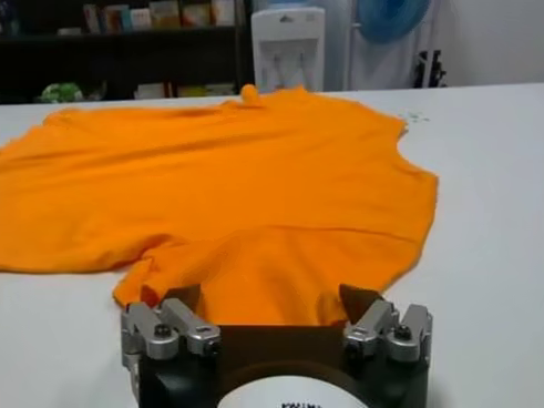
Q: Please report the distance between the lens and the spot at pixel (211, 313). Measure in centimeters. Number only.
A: 21.7
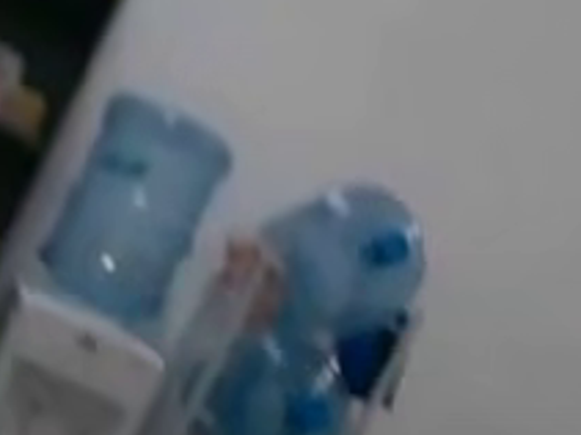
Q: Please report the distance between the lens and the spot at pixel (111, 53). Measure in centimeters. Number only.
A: 192.8
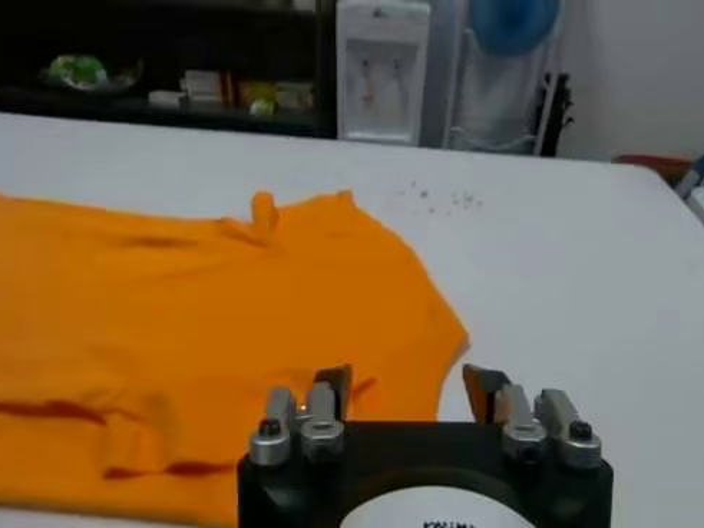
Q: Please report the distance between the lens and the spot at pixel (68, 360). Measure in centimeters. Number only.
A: 36.8
